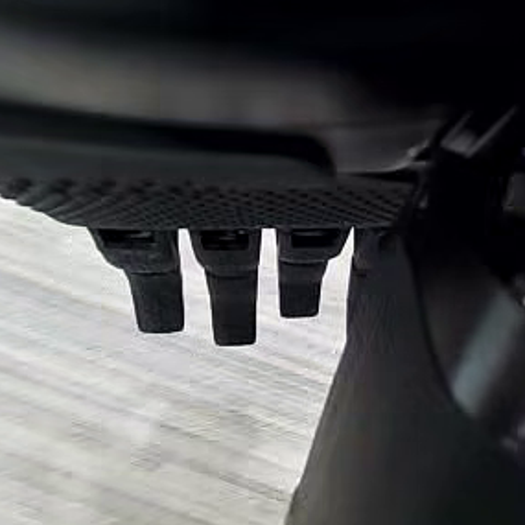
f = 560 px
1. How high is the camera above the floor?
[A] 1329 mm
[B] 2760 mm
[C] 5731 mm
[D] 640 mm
D
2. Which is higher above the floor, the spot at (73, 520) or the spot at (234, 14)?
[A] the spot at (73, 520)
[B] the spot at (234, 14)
B
